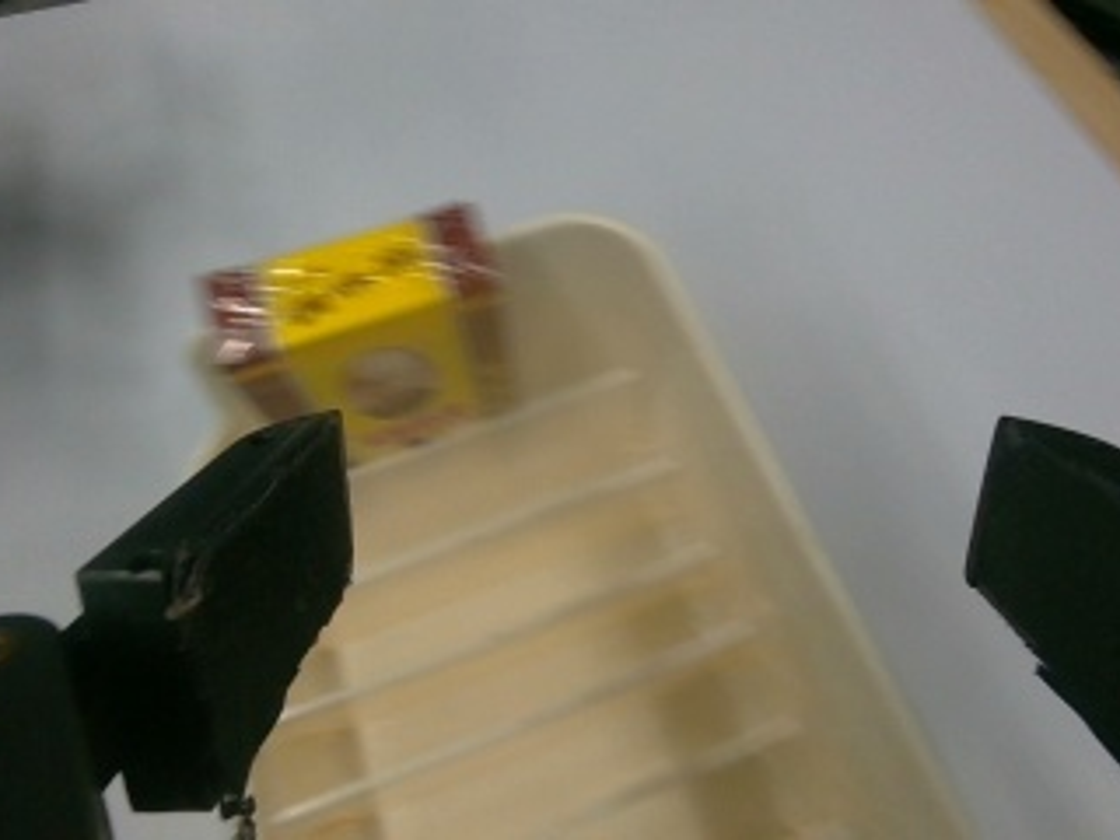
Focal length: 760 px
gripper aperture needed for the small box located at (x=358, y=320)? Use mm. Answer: From the image, the width of the small box located at (x=358, y=320) is estimated at 56 millimetres.
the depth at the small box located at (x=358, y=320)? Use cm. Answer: The estimated depth of the small box located at (x=358, y=320) from the camera is 15.4 centimetres.
